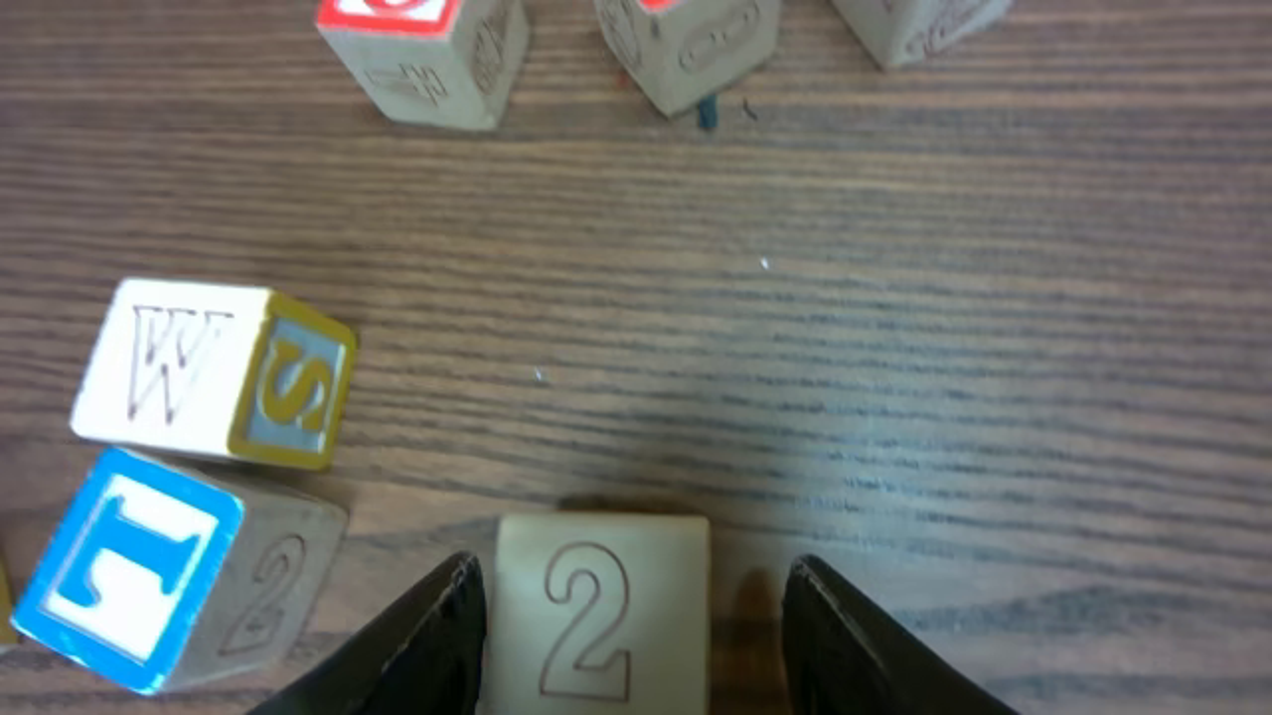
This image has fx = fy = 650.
1. In the camera image, is it false that the whitish block near (599, 622) isn't on the lettered block near (219, 374)'s right? Format: JSON
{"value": "yes"}
2. Should I tell a person facing the camera to turn to their right from the small pale block near (430, 52) to find the lettered block near (219, 374)? Format: JSON
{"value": "yes"}
3. To centre the small pale block near (430, 52), which direction would be counterproductive to pan, right or left? Format: JSON
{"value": "right"}
